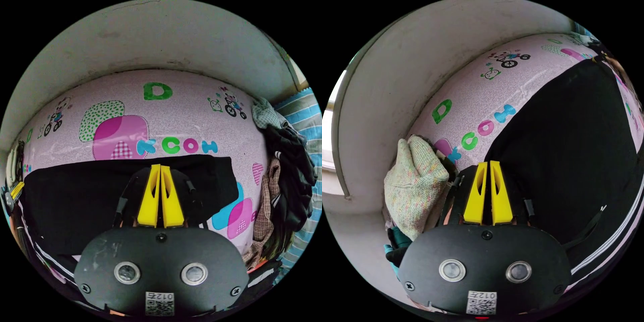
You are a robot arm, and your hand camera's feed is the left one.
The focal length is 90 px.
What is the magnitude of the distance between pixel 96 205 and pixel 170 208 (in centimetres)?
16.9

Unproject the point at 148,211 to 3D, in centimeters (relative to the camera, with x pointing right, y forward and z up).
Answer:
(-1.0, 6.4, -3.6)

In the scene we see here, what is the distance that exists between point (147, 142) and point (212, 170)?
0.156m

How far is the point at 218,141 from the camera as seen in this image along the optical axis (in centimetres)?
21.6

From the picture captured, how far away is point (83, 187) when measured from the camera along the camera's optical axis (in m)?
0.152

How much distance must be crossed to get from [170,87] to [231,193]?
0.343 m

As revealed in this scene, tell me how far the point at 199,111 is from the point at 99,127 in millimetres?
259

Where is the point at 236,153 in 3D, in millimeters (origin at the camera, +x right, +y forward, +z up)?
(218, 220, 28)

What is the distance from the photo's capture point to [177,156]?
0.638 ft

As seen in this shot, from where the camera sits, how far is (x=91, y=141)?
175 mm

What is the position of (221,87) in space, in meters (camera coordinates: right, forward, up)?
(0.251, 0.266, 0.316)

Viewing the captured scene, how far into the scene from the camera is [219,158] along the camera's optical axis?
206mm

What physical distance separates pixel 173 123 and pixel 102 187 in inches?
8.11

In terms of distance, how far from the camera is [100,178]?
0.163 metres

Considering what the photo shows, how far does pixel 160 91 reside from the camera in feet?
0.726

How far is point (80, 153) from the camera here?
6.56 inches

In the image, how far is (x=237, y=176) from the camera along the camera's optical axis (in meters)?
0.209

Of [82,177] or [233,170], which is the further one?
[233,170]

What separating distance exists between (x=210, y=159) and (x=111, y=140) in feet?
0.729
